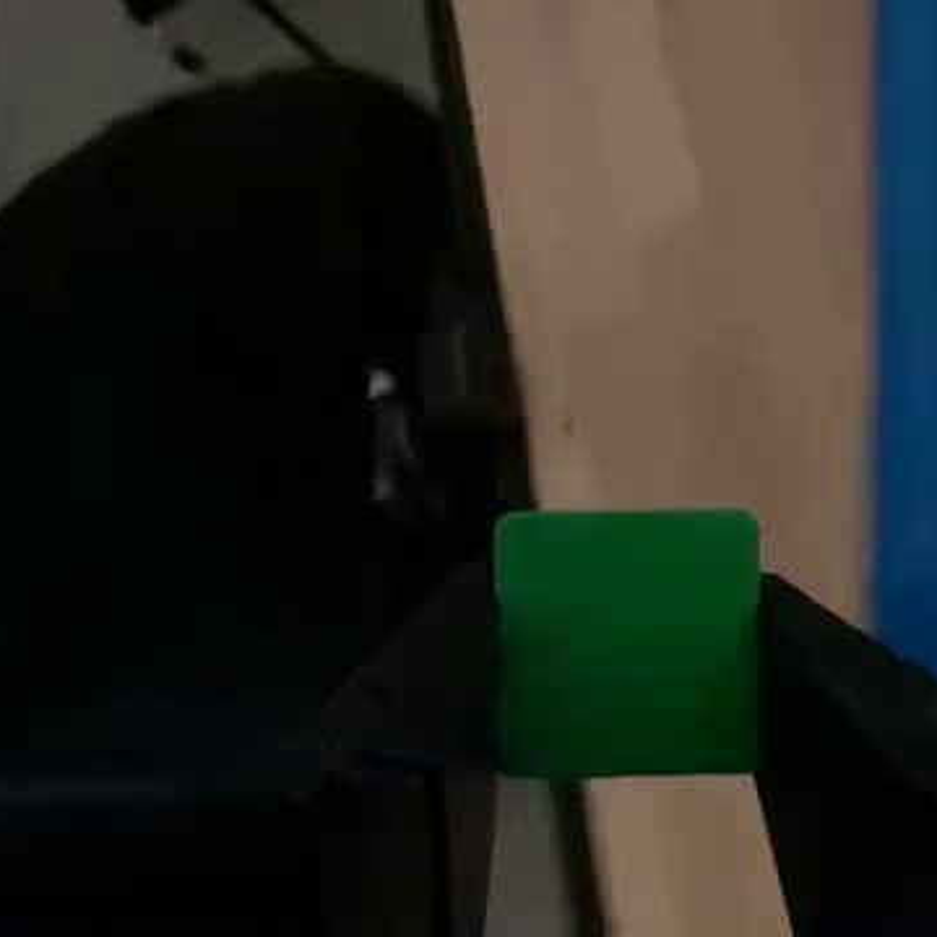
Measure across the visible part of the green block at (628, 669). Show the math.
Actual size ≈ 2.9 cm
Opposite edges: (626, 515), (630, 775)
Apparent size = √((630 - 626)² + (775 - 515)²) = 260 px
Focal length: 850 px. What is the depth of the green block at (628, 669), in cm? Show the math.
Distance = focal length × actual size / apparent size = 850 × 2.9 / 260 = 9.5 cm
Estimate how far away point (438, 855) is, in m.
0.065
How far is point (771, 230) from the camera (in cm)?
39.1
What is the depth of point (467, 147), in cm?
49.3
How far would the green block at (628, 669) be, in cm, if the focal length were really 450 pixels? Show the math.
Distance = focal length × actual size / apparent size = 450 × 2.9 / 260 = 5.0 cm
